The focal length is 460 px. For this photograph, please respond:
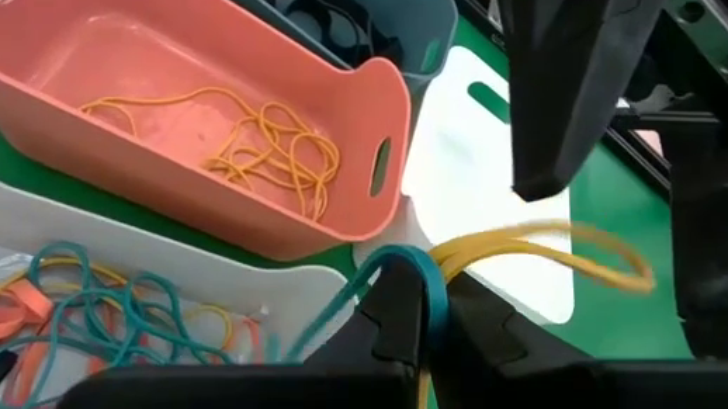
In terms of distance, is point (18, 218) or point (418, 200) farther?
point (418, 200)

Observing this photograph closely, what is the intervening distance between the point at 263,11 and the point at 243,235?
15.7 cm

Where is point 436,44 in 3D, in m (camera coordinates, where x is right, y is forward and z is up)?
(0.060, 0.374, 0.133)

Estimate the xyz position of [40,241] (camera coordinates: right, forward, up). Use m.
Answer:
(-0.141, 0.200, -0.016)

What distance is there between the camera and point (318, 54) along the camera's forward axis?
1.032 ft

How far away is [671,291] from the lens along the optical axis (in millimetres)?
574

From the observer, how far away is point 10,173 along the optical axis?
22.2cm

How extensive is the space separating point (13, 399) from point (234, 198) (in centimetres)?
11.6

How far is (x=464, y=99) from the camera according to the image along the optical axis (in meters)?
0.36

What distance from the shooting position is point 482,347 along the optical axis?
62 millimetres

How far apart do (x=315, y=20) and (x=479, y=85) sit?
0.15 metres

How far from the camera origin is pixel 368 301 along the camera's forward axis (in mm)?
77

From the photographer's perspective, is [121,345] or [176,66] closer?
[121,345]

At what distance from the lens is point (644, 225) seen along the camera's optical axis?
0.61m

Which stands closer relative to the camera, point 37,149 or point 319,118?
point 37,149

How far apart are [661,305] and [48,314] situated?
0.61m

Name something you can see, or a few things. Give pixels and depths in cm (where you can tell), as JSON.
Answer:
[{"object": "yellow band", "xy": [538, 252]}, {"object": "teal band", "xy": [437, 307]}, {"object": "coral basket", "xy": [189, 122], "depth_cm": 28.7}, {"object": "slate-blue basket", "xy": [329, 17], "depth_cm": 38.8}]

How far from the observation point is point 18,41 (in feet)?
0.72
